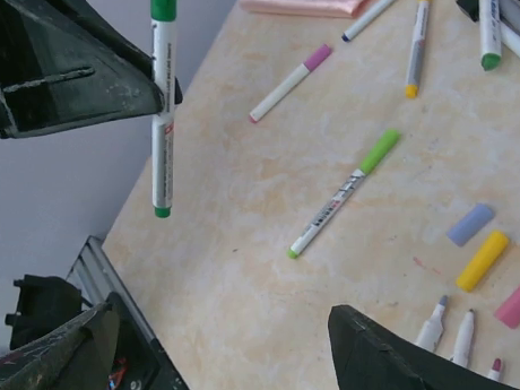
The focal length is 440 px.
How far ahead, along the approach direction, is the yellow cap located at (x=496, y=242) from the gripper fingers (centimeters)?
About 9.9 cm along the axis.
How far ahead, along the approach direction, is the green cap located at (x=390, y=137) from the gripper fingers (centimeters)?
About 23.0 cm along the axis.
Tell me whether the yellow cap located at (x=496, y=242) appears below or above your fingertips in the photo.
The yellow cap located at (x=496, y=242) appears above the fingertips in the photo.
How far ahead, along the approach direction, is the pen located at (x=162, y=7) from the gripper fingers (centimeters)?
About 10.9 cm along the axis.
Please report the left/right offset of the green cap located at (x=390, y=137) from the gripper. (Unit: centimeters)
I'd say 13.4 cm right.
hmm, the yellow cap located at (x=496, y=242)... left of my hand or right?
That's right.
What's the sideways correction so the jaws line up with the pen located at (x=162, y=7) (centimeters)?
My estimate is 2.6 cm left.
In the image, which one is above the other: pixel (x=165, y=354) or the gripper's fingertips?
In the image, the gripper's fingertips are above pixel (x=165, y=354).
